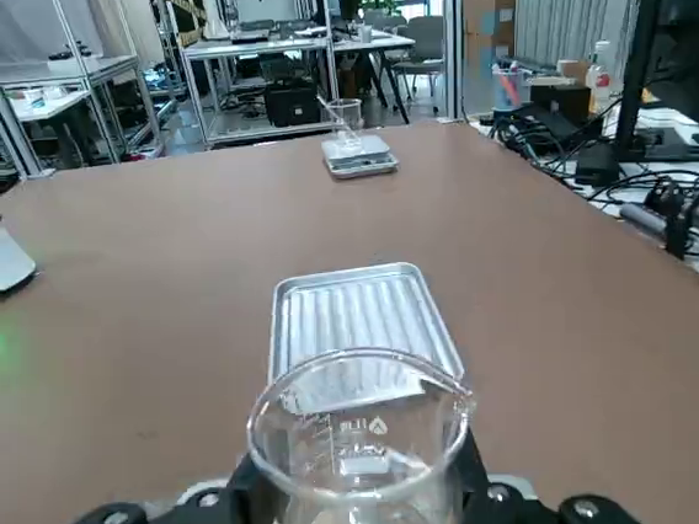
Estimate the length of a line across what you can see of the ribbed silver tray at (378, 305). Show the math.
Physical size ≈ 20.6 cm
Opposite edges: (273, 322), (442, 320)
Size in pixels = √((442 − 273)² + (322 − 320)²) = 169 px
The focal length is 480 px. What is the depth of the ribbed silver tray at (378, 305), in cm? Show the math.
Depth = focal length × physical size ÷ size in pixels = 480 × 20.6 ÷ 169 = 58.5 cm
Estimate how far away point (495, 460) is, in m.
0.41
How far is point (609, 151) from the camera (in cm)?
102.5
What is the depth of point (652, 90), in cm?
109.8
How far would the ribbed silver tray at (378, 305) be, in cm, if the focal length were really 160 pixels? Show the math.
Depth = focal length × physical size ÷ size in pixels = 160 × 20.6 ÷ 169 = 19.5 cm
